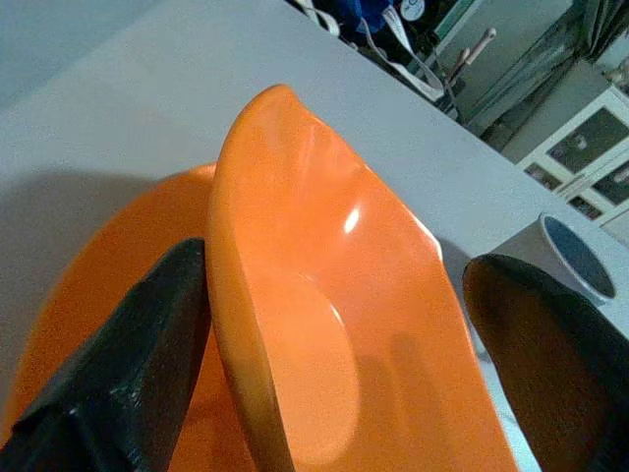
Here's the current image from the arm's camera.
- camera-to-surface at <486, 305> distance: 4 inches
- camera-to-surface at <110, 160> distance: 9 inches
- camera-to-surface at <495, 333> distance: 4 inches
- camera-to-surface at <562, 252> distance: 13 inches
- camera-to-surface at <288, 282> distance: 8 inches
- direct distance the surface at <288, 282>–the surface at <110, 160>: 5 inches
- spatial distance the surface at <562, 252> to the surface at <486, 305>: 11 inches
